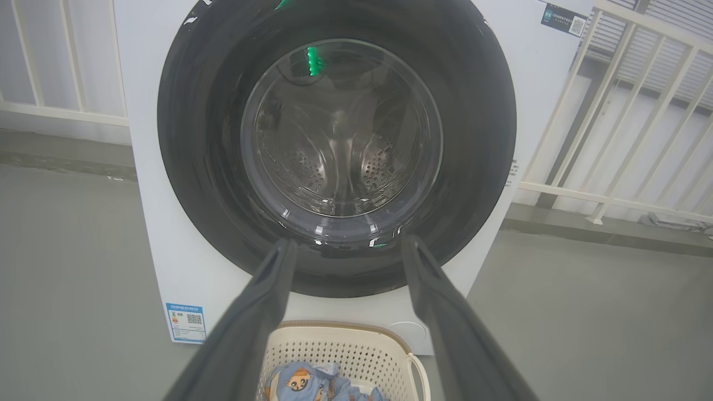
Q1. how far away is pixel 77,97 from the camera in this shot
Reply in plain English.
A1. The distance from the camera to pixel 77,97 comes out to 108.4 centimeters.

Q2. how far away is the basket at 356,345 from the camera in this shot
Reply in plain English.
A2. The distance from the camera to the basket at 356,345 comes out to 55.6 centimeters.

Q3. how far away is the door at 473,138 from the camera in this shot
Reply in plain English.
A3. The distance from the camera to the door at 473,138 comes out to 38.1 centimeters.

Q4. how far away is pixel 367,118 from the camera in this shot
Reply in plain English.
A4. The distance from the camera to pixel 367,118 comes out to 42.6 centimeters.

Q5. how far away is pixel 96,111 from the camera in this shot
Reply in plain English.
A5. The distance from the camera to pixel 96,111 comes out to 112.7 centimeters.

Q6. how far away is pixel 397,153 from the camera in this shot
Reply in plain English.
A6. The distance from the camera to pixel 397,153 comes out to 45.2 centimeters.

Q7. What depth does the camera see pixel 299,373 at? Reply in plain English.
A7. By my estimate, pixel 299,373 is 47.9 centimeters from the camera.

